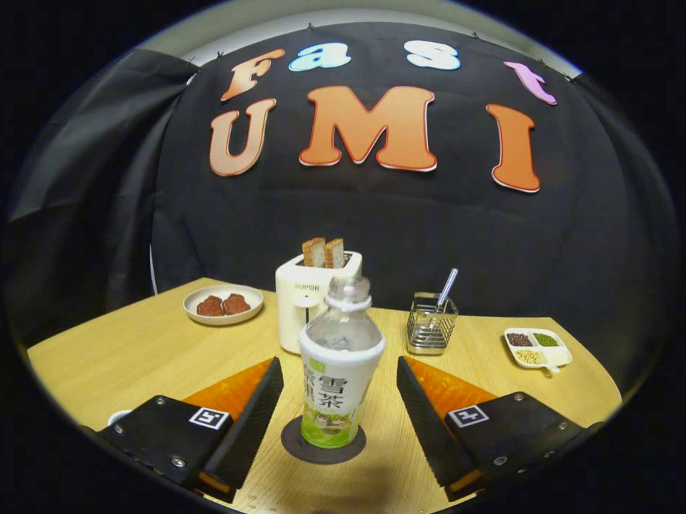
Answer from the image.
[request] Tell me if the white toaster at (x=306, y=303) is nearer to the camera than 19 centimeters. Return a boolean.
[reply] False
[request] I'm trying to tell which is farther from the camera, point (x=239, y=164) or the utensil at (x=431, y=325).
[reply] point (x=239, y=164)
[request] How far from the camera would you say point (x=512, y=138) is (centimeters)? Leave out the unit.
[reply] 38.1
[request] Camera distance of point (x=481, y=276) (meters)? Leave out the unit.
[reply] 0.474
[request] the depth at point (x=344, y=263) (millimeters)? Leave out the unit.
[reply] 456
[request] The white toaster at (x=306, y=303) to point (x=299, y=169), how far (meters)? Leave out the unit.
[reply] 0.403
